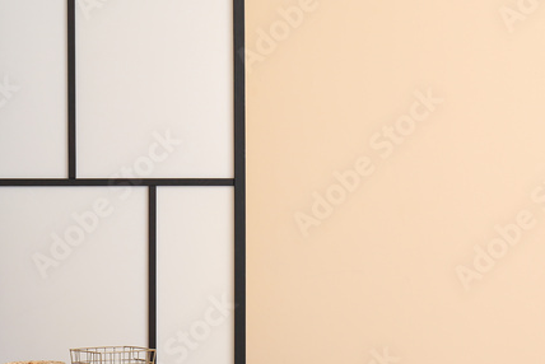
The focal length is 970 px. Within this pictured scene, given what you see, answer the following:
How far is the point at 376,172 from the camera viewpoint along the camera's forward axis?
339cm

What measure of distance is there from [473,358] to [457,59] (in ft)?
3.38

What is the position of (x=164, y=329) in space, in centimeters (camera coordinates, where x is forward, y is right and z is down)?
(317, -35, 48)

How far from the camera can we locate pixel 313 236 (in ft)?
11.1

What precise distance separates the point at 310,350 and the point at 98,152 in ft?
3.24

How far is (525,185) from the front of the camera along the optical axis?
11.2 feet

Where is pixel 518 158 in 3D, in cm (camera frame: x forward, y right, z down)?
(341, 85, -8)

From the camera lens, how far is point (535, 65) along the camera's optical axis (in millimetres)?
3425

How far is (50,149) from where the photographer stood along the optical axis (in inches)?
124

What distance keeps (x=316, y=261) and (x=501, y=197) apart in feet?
2.20

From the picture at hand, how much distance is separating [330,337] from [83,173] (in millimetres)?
1010

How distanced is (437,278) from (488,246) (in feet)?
0.68

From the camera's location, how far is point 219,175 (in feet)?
10.5

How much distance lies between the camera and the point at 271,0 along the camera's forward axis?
340cm

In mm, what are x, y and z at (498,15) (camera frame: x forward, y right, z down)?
(3428, 779, -574)

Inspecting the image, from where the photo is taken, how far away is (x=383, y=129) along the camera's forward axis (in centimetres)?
340

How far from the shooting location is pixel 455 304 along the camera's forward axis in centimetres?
338

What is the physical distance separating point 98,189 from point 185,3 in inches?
26.6
